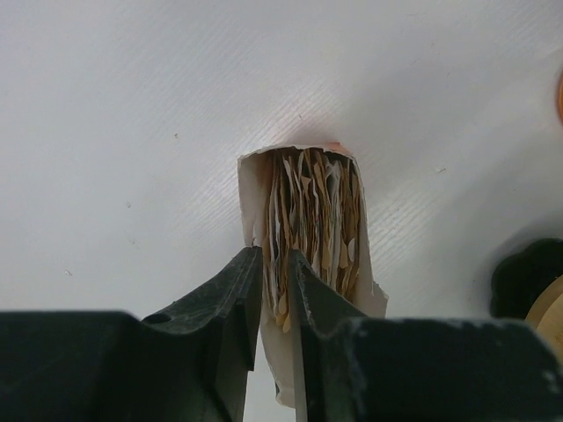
If you stretched a string from the spot at pixel column 498, row 253 straight to the spot at pixel column 493, row 147, how long would it be?
Options: 91 mm | 185 mm
91 mm

Quick one: the spot at pixel column 419, row 133 or the spot at pixel column 67, row 267, which is farther out from the camera?
Options: the spot at pixel column 419, row 133 | the spot at pixel column 67, row 267
the spot at pixel column 67, row 267

Which lies at a shorter distance from the camera: the spot at pixel column 493, row 147 or the spot at pixel column 43, row 273?
Options: the spot at pixel column 493, row 147 | the spot at pixel column 43, row 273
the spot at pixel column 493, row 147

If you measured straight from the spot at pixel column 43, row 273 to the spot at pixel column 371, row 206 with a ruler, what would you get?
Options: 307 mm | 642 mm
307 mm

Distance of the spot at pixel column 112, row 210 from the lens?
Options: 146 mm | 302 mm
302 mm

